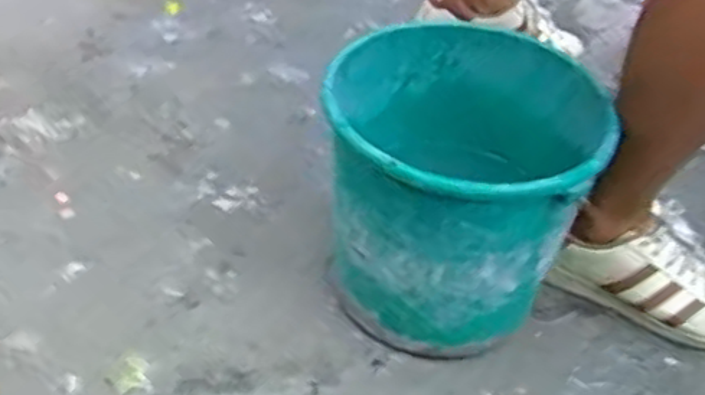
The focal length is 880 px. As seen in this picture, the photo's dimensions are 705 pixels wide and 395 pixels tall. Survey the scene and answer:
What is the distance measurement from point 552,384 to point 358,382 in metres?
0.199

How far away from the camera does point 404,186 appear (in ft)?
2.503

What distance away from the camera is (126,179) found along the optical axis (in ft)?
3.648

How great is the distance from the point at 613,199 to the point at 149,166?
0.572 metres

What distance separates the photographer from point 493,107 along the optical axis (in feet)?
3.116

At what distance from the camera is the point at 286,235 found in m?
1.058

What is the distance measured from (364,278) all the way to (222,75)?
506 mm

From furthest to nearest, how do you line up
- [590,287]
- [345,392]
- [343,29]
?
[343,29] → [590,287] → [345,392]

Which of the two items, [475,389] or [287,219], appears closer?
[475,389]

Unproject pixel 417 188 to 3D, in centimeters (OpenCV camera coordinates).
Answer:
(5.5, -0.8, 75.4)

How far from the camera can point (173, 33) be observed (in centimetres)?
135.4

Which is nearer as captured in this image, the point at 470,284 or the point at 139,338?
the point at 470,284

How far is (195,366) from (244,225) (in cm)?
20.8

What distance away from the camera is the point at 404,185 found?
0.763 m

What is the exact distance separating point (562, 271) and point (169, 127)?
54.8 centimetres

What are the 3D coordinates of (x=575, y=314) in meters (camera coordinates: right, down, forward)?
(0.250, 0.131, 0.987)

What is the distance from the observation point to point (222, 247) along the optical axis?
3.332 ft

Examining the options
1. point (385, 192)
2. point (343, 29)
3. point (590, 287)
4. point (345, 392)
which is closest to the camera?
point (385, 192)

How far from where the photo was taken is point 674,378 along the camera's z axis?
36.35 inches

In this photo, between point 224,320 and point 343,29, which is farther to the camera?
point 343,29

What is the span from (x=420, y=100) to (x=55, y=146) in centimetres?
49.3

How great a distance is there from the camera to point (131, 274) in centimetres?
99.9

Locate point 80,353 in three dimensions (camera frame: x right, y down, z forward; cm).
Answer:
(-28.2, 16.2, 90.2)
